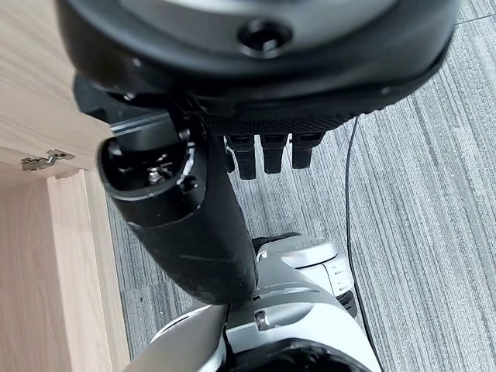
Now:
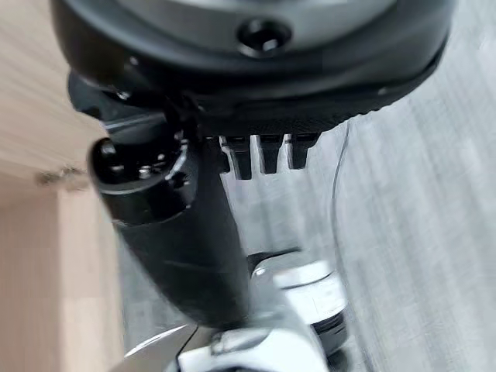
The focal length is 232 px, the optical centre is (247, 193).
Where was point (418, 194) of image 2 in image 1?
[416, 177]
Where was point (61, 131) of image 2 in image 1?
[49, 112]
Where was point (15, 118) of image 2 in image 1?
out of view
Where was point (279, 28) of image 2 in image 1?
on the gripper
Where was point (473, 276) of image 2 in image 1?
[465, 256]
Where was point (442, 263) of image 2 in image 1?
[437, 245]
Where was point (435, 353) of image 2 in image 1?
[428, 329]
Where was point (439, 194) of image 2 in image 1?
[436, 178]
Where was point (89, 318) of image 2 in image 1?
[87, 307]
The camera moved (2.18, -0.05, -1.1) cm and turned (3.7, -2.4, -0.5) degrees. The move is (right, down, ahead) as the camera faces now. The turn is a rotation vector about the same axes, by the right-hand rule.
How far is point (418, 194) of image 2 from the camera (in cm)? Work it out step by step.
In image 1: (416, 177)
Lens distortion: small
Corrected for the turn = (416, 177) rotated by (-3.7, 2.4, 0.5) degrees = (431, 193)
Disparity in x = 431 - 418 = 13 px
Pixels from centre = 431 - 247 = 184 px
Depth = (focal length * move right - pixels from centre * move ahead) / disparity = (232 * 2.18 - 184 * (-1.1)) / 13 = (505.76 - (-202.4)) / 13 = 708.16 / 13 = 54.5 cm
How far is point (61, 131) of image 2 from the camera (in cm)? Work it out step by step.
In image 1: (49, 112)
Lens distortion: small
Corrected for the turn = (49, 112) rotated by (-3.7, 2.4, 0.5) degrees = (69, 129)
Disparity in x = 69 - 61 = 8 px, too small to triangulate
Depth: about 39.6 cm
